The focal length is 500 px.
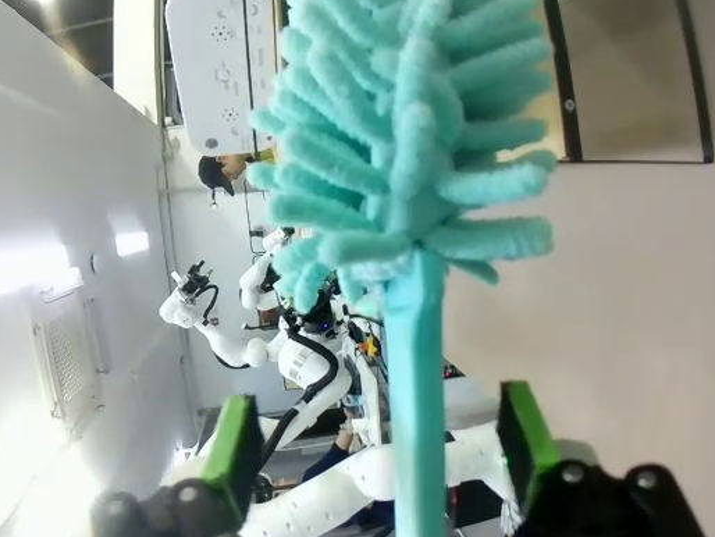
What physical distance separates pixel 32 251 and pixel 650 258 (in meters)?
2.983

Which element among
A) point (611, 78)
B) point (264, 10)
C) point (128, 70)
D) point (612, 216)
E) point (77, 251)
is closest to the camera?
point (264, 10)

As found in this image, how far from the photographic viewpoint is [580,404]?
583 mm

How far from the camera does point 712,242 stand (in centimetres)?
35.0

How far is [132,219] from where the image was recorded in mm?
4494

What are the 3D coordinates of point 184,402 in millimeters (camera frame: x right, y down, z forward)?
(-2072, 1606, 5606)

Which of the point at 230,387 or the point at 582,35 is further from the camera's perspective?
the point at 230,387

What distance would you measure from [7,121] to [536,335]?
9.272ft

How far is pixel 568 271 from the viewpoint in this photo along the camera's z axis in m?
0.591

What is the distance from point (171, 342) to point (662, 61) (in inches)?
226.16

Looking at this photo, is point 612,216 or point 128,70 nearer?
point 612,216

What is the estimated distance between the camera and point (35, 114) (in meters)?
2.552

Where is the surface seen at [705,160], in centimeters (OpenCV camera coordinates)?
(29.4, -9.1, 34.5)

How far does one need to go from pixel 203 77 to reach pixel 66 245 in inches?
126.58

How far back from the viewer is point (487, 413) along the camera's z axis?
97.45 inches

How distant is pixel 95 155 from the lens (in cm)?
362.2

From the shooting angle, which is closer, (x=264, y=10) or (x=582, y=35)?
(x=264, y=10)

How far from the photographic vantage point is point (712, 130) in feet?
1.082

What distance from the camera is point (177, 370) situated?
5.503 metres

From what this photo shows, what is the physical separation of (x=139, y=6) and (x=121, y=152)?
209.6 cm

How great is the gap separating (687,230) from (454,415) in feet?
7.394

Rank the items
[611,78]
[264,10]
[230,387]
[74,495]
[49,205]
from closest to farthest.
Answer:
[264,10], [611,78], [74,495], [49,205], [230,387]

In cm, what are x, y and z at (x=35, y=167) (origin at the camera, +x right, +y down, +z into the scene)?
(-194.6, -61.5, 255.4)
